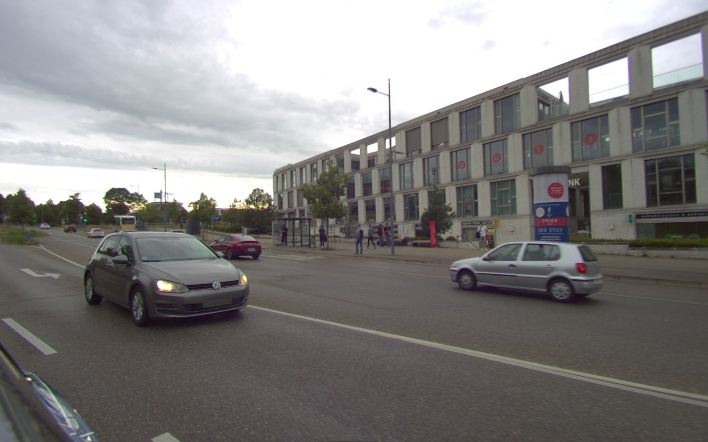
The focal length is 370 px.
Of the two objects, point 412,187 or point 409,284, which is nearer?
point 409,284

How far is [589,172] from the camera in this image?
29.3 metres

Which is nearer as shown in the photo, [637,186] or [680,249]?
[680,249]

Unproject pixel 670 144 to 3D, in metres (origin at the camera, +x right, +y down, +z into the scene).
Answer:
(22.40, -5.06, 25.55)

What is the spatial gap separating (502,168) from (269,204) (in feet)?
108

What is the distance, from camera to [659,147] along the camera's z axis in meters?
26.1

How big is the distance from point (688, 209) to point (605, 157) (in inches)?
252

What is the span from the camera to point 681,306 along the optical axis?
823cm

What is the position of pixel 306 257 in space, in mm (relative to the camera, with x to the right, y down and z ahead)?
(-2855, 2489, 24902)

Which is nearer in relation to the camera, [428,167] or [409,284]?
[409,284]

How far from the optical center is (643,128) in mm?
26772

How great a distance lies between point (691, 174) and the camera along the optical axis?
2462 centimetres

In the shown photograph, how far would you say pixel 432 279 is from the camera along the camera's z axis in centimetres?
1363

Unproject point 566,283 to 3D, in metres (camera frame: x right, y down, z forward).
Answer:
(4.94, 1.41, 8.33)

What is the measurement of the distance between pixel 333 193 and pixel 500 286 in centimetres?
1889

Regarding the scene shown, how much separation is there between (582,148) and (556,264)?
26.9m

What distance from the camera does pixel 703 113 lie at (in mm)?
23943

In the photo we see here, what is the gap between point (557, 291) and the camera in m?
8.52

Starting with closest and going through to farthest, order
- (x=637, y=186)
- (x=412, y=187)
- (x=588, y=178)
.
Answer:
1. (x=637, y=186)
2. (x=588, y=178)
3. (x=412, y=187)

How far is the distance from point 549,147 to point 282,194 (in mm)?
55040

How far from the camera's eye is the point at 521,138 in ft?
112

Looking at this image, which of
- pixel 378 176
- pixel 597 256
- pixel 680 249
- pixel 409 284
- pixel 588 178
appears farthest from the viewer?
pixel 378 176

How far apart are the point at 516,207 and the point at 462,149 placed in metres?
8.76
